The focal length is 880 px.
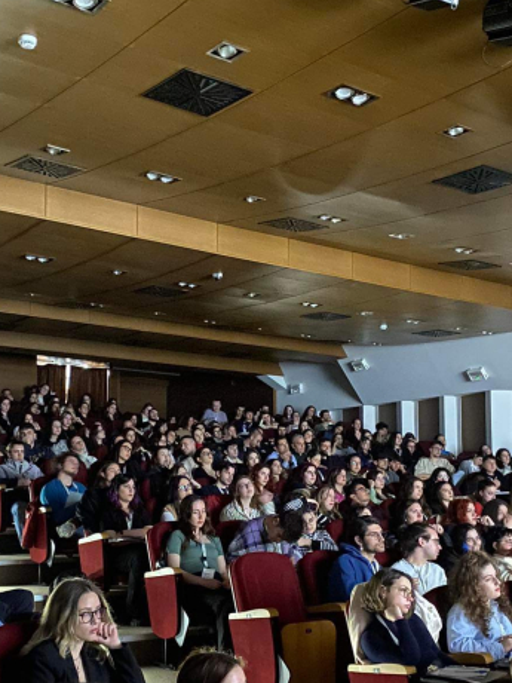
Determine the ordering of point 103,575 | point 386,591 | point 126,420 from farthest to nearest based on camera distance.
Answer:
point 126,420 > point 103,575 > point 386,591

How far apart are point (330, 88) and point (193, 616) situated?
2.75 metres

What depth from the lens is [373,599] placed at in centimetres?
321

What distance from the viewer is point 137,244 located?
23.9ft

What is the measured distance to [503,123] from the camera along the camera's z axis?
16.5 feet

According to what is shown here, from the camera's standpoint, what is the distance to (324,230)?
25.3ft

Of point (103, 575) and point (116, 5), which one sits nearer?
point (116, 5)

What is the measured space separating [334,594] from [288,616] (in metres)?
0.32

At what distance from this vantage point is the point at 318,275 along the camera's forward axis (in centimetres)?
837

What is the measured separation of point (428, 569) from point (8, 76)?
3207 millimetres

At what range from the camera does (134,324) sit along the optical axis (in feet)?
37.1

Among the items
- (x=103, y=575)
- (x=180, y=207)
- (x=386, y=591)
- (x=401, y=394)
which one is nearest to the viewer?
(x=386, y=591)

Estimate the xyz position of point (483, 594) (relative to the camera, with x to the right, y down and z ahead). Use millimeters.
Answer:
(930, 1036, 3564)

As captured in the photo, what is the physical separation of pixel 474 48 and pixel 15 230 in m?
3.99

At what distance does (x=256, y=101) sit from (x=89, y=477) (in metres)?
2.78

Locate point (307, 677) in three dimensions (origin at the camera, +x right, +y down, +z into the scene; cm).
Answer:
(22, 141, 360)

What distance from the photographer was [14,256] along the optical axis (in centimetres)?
776

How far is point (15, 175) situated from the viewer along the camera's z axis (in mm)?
6299

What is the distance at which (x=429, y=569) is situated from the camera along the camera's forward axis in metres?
4.23

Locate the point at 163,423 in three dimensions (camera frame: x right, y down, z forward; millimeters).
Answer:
(-1146, 1028, 10871)

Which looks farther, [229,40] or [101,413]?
[101,413]

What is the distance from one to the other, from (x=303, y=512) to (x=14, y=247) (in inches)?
153

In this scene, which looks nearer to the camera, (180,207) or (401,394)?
(180,207)
